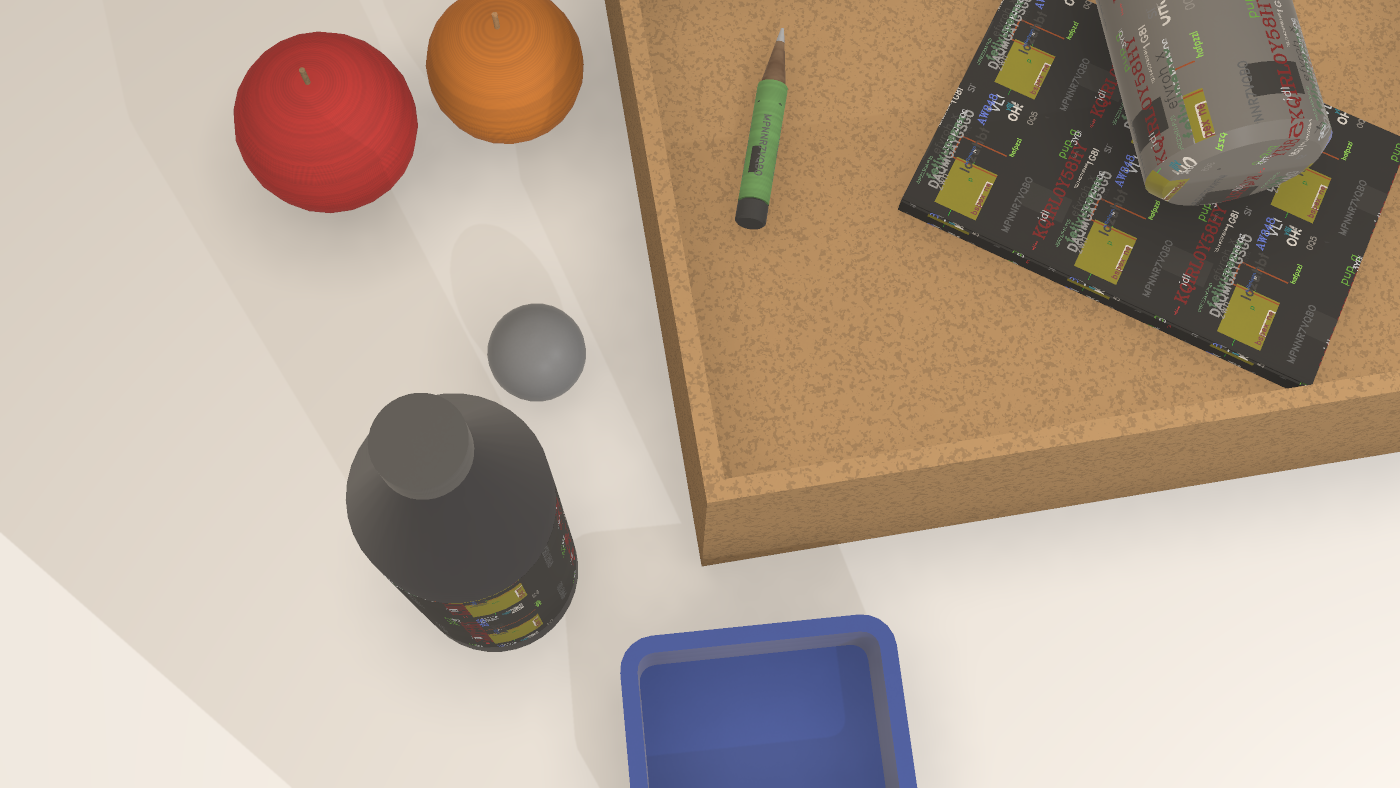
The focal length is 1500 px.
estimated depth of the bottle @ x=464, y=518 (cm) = 47.4
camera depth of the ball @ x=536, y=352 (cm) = 63.3
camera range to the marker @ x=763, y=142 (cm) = 69.0
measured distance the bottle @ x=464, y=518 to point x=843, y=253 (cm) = 27.8
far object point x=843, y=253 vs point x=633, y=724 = point x=843, y=253
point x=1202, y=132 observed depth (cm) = 62.2
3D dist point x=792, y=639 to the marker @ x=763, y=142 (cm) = 23.2
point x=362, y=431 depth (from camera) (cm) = 66.4
